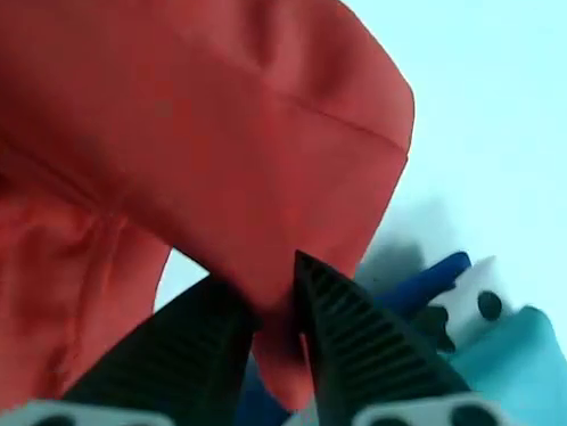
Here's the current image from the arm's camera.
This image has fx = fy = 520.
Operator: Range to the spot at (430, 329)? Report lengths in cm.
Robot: about 18.8 cm
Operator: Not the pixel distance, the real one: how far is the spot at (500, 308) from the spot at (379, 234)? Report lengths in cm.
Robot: about 5.3 cm
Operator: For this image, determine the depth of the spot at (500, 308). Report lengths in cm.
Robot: about 19.5 cm
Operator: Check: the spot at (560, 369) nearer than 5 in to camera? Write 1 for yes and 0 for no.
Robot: 0
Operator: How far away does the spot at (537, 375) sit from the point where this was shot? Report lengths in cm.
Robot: about 17.6 cm
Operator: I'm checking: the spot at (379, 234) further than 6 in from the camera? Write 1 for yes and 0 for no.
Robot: 1
